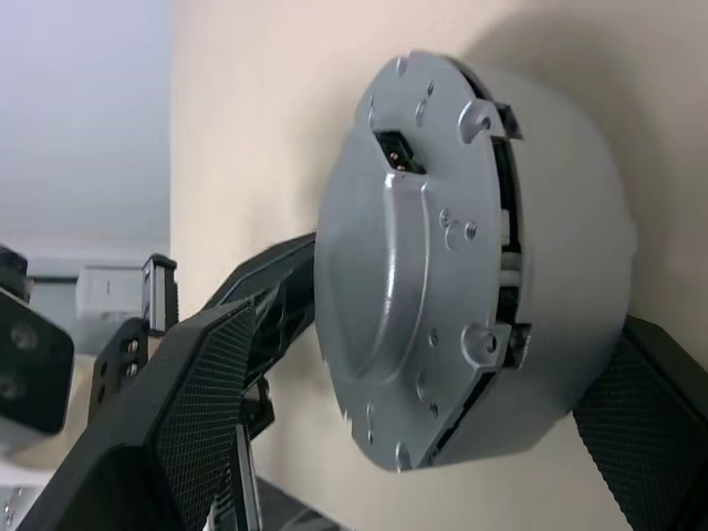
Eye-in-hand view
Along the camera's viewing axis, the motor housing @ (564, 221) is 2.7 inches out.
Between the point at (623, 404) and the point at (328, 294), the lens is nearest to the point at (623, 404).
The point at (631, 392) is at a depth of 2.8 inches.
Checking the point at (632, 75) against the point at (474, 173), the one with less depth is the point at (474, 173).
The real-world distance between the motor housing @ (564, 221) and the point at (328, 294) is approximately 2.4 inches.
